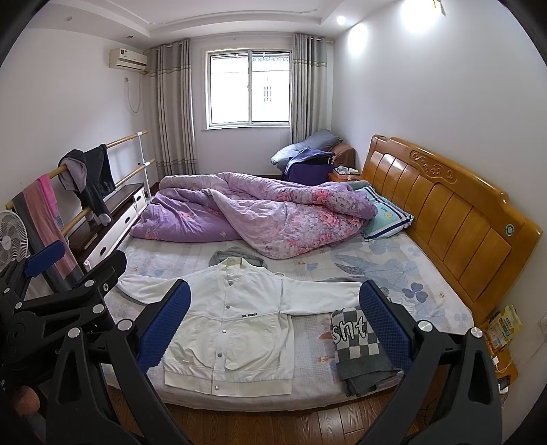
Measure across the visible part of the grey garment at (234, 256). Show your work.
True size ≈ 21.5 cm
Edge pixels: (212, 255), (262, 258)
Size in pixels = √((262 - 212)² + (258 - 255)²) = 50 px
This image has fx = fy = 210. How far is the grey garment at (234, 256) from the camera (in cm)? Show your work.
Distance from the camera = focal length · true size / size in pixels = 210 · 21.5 / 50 = 90.3 cm
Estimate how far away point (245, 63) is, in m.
2.06
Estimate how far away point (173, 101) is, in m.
2.08
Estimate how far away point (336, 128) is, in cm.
227.6
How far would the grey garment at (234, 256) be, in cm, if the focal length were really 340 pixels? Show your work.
Distance from the camera = focal length · true size / size in pixels = 340 · 21.5 / 50 = 146.2 cm
